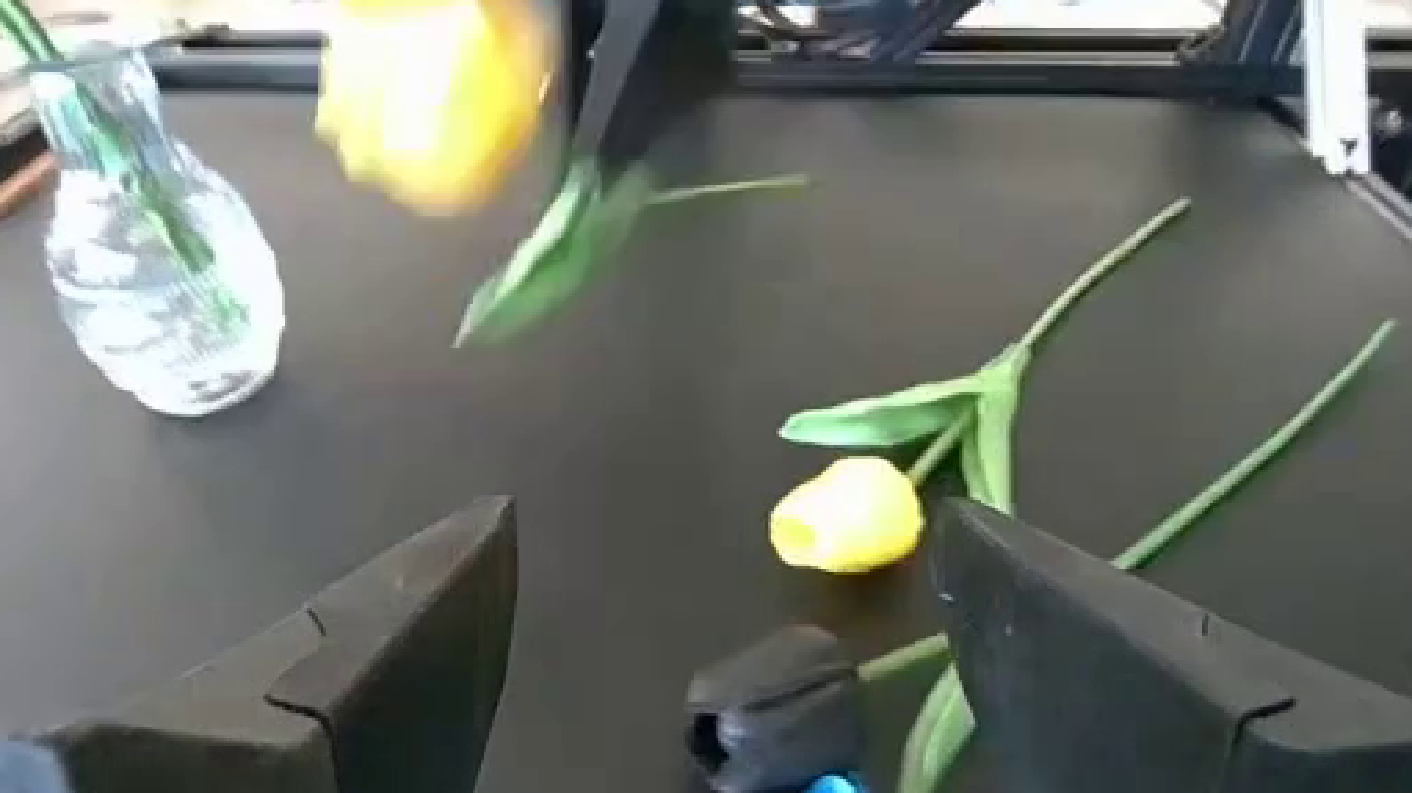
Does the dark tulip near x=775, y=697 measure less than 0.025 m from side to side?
no
